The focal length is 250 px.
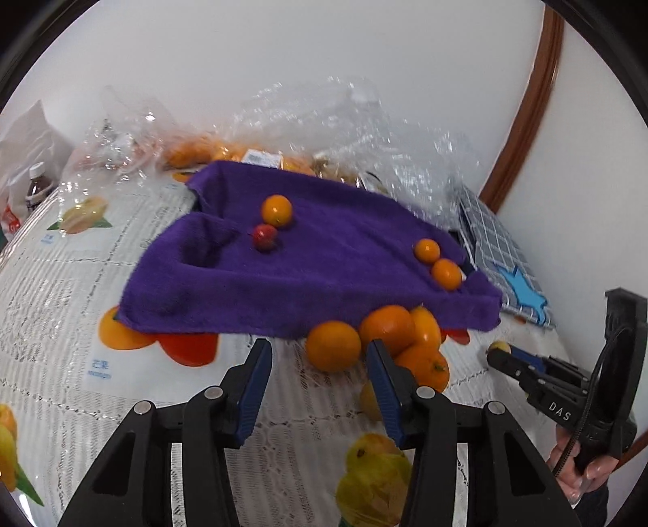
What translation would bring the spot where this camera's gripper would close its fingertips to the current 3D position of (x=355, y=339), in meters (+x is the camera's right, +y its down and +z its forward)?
(0.022, 0.001, 0.019)

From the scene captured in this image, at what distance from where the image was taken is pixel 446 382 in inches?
5.54

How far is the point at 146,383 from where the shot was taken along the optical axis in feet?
0.343

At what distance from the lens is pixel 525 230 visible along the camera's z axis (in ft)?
1.687

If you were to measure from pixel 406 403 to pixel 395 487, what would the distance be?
0.283 ft

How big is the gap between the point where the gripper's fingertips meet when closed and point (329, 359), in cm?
1.7

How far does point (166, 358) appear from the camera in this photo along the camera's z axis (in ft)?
0.395

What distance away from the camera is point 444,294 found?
0.668 ft

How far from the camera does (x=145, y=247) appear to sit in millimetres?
175

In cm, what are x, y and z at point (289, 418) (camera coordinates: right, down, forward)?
(-1.7, 7.7, 12.3)

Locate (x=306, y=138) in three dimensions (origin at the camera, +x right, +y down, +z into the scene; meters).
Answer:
(-0.023, -0.241, 0.372)

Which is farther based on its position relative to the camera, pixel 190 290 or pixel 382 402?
pixel 190 290

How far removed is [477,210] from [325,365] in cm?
49.2

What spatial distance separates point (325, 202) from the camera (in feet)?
1.066

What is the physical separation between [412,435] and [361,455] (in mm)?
75

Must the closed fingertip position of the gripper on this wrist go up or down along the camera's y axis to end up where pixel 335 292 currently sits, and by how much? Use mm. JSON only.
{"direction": "up", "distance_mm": 28}

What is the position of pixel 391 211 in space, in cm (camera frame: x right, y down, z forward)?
(10.8, -10.6, 35.4)

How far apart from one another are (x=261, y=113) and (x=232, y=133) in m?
0.060

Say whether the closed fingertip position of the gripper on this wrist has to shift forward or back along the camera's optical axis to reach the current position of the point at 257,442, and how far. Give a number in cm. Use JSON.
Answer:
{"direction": "back", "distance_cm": 2.4}

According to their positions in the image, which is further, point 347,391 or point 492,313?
point 492,313

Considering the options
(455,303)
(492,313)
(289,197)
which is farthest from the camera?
(289,197)

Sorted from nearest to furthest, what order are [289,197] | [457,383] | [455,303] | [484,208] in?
[457,383]
[455,303]
[289,197]
[484,208]

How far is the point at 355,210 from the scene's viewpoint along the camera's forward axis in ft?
1.117

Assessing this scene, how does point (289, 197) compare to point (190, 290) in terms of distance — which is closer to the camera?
point (190, 290)

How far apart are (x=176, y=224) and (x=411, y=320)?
181 millimetres

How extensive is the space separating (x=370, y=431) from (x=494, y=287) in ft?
0.780

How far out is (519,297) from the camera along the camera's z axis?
312 mm
